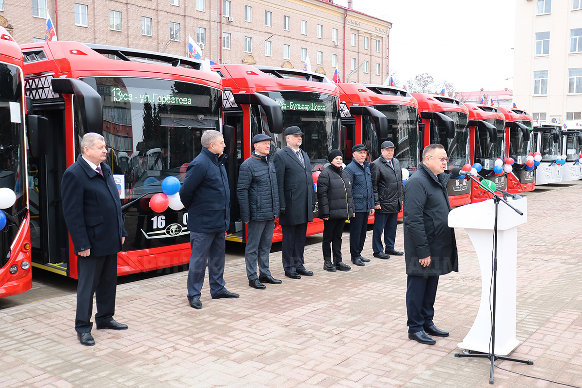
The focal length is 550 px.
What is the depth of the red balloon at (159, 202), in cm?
702.7
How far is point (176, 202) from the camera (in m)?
7.211
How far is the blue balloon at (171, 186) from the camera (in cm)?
709.8
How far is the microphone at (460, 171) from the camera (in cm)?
445.3
